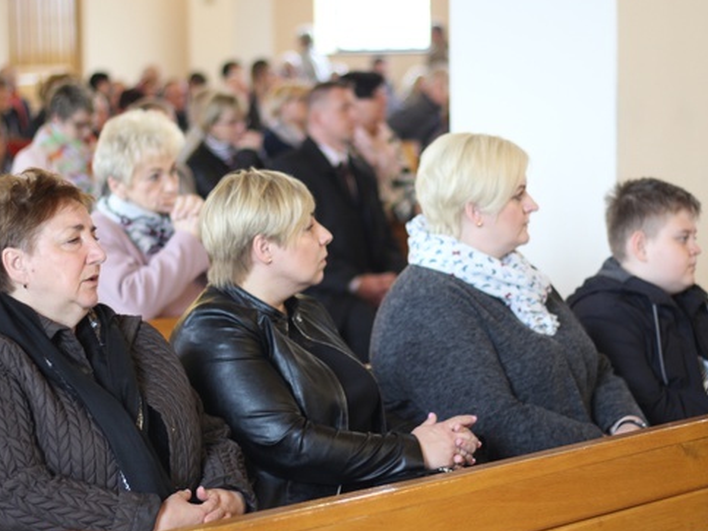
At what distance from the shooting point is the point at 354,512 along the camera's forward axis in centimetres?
238

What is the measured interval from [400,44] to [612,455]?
17.0 metres

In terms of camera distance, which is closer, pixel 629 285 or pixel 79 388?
pixel 79 388

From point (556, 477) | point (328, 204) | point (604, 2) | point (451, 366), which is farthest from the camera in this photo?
point (328, 204)

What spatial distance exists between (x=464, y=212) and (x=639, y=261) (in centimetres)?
52

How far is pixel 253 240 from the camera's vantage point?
3169 mm

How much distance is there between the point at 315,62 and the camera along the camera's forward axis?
53.2 feet

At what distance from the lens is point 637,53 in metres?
4.29

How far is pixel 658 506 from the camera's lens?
289 cm

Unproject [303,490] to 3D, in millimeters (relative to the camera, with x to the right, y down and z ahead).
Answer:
(-107, 478, 3186)

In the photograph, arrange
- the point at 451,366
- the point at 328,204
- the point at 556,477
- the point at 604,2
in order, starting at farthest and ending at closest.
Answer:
1. the point at 328,204
2. the point at 604,2
3. the point at 451,366
4. the point at 556,477

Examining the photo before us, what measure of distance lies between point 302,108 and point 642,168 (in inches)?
160

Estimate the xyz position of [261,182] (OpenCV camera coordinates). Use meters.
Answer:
(-0.20, -0.18, 3.25)

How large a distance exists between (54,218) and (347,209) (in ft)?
9.18

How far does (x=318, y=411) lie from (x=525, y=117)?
167cm

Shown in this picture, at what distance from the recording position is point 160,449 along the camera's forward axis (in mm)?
2900

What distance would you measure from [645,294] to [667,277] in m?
0.07

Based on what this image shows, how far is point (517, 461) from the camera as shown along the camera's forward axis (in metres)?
2.64

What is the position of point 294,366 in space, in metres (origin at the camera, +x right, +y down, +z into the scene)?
(-0.12, 0.21, 3.10)

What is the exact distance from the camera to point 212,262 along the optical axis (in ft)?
10.6

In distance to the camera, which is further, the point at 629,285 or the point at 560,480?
the point at 629,285

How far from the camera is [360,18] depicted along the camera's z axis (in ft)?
63.3

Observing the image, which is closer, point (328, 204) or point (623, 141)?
point (623, 141)
